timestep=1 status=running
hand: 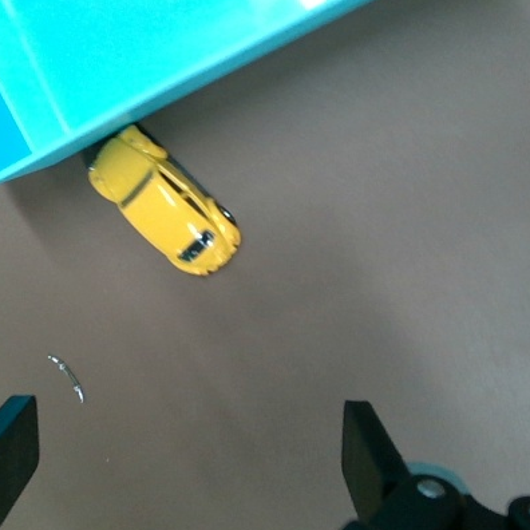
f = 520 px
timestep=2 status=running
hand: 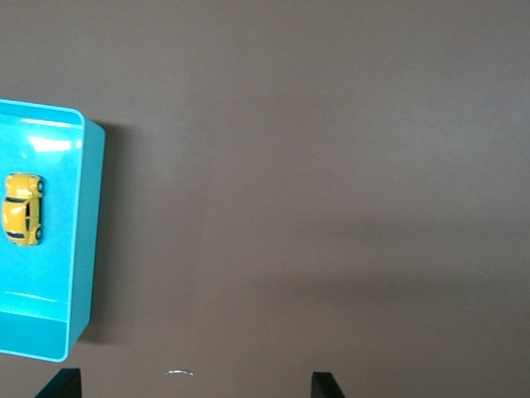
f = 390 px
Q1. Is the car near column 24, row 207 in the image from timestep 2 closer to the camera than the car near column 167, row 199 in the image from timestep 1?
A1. Nope

